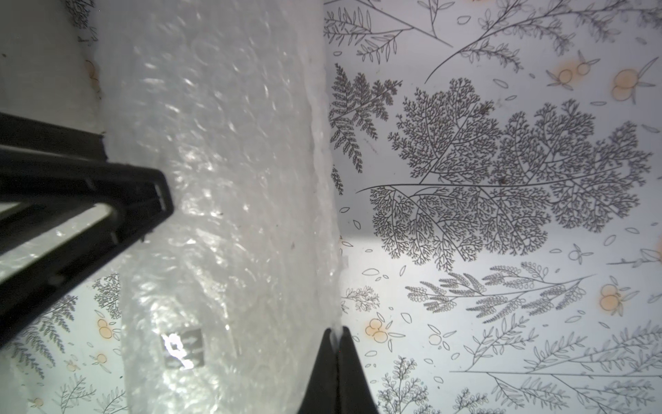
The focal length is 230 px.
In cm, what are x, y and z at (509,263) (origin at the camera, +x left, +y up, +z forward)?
(-11.1, -3.2, 14.7)

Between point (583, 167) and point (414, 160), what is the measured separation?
3.76 inches

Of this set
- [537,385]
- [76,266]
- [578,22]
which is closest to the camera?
[76,266]

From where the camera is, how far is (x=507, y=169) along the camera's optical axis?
13.9 centimetres

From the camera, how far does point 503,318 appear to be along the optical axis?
0.153 m

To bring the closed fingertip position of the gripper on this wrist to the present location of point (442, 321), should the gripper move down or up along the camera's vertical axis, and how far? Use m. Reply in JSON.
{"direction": "down", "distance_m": 0.020}

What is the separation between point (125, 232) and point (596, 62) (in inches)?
9.03

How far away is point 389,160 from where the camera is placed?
5.72 inches

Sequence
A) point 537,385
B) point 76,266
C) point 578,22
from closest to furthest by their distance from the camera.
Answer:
point 76,266 → point 578,22 → point 537,385

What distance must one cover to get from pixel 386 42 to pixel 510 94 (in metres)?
0.077

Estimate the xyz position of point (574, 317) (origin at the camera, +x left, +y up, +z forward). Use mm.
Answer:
(-154, -65, 148)

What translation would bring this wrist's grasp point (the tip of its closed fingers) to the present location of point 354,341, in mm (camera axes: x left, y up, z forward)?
(-14, -38, 71)

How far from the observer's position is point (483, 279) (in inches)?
5.90

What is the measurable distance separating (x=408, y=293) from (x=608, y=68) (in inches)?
6.39

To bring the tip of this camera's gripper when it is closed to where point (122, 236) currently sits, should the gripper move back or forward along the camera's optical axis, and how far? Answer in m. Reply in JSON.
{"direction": "back", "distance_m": 0.024}

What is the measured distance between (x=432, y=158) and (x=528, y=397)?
16.8 centimetres

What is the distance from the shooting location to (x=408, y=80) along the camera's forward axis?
0.137 meters

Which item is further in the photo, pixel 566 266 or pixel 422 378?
pixel 422 378

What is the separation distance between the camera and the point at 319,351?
8.1 centimetres

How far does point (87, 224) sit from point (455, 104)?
0.169 metres

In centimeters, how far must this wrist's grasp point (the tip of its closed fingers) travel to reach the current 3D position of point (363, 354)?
8.8

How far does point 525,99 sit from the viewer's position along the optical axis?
0.434 feet

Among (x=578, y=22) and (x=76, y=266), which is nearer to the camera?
(x=76, y=266)

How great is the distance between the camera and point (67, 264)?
6.1 centimetres

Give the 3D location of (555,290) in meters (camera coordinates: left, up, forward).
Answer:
(-0.140, -0.048, 0.146)

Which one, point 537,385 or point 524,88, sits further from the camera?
point 537,385

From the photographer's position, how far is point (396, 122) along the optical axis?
142 mm
